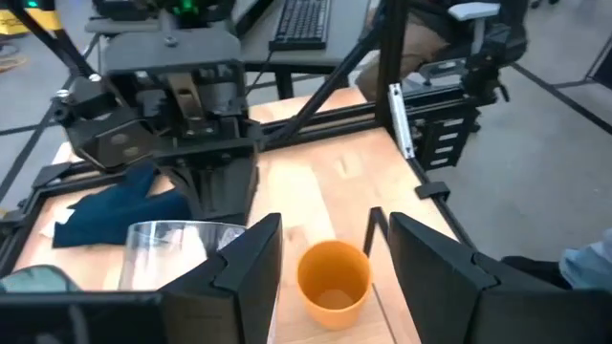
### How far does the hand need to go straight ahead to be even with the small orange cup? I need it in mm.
214 mm

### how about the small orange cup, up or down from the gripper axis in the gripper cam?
Down

